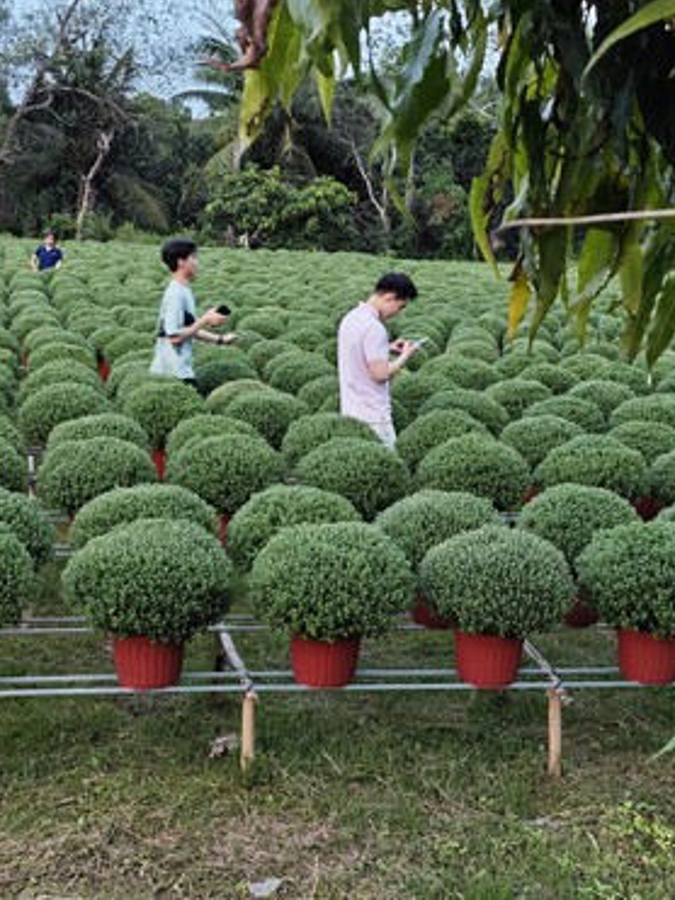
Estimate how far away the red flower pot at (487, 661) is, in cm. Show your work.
Opposite edges: (454, 661), (522, 661)
True size ≈ 27.9 cm
Size in the image = 522 - 454 = 68 px
Focal length ≈ 1160 px
Depth = focal length × true size / size in the image = 1160 × 27.9 / 68 = 475.9 cm
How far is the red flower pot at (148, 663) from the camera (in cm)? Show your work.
Opposite edges: (114, 663), (183, 663)
True size ≈ 27.6 cm
Size in the image = 183 - 114 = 69 px
Depth = focal length × true size / size in the image = 1160 × 27.6 / 69 = 464.0 cm
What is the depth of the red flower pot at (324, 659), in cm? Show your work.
Opposite edges: (290, 662), (358, 662)
True size ≈ 27.6 cm
Size in the image = 358 - 290 = 68 px
Depth = focal length × true size / size in the image = 1160 × 27.6 / 68 = 470.8 cm
